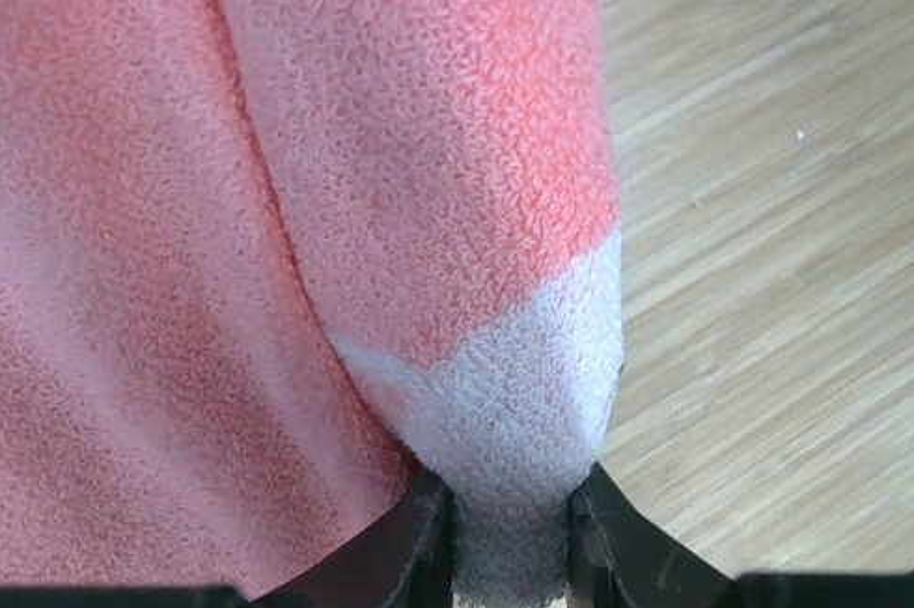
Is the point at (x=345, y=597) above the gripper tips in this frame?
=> No.
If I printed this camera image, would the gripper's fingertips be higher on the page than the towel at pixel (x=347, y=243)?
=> No.
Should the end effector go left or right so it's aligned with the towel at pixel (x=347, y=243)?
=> Left, that's it.
